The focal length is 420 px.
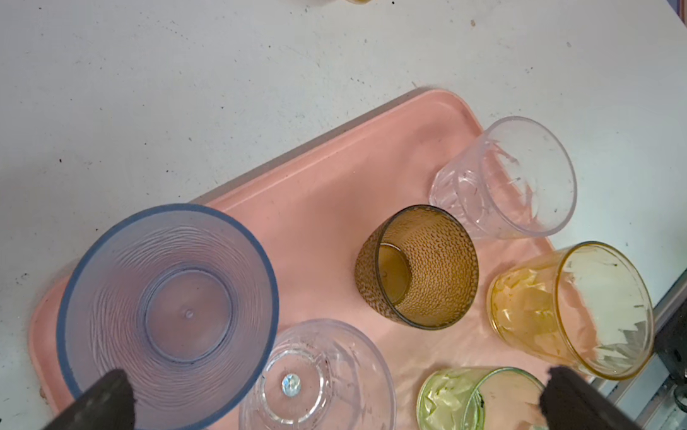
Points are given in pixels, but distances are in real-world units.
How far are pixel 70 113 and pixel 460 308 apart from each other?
30.7 centimetres

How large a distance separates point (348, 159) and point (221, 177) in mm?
107

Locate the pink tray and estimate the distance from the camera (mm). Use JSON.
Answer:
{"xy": [320, 177], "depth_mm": 353}

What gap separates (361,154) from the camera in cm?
36.8

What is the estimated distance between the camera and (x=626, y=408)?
397 mm

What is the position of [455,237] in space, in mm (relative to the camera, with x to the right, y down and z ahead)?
(78, 13, 301)

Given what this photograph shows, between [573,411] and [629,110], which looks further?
[629,110]

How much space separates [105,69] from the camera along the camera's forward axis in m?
0.320

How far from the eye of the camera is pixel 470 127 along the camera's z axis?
1.328 feet

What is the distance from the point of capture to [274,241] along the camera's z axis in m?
0.333

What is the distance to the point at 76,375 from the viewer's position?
6.43 inches

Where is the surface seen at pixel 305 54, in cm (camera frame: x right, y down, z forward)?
(-3.5, -13.8, 37.3)

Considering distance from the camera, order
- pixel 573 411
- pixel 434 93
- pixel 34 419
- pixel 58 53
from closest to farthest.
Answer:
pixel 573 411 < pixel 34 419 < pixel 58 53 < pixel 434 93

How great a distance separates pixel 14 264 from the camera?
283 millimetres

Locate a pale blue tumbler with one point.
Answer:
[181, 314]

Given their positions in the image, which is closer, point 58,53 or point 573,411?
point 573,411

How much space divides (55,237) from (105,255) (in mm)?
156

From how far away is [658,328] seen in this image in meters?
0.425

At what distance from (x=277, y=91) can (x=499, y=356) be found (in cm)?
27.9
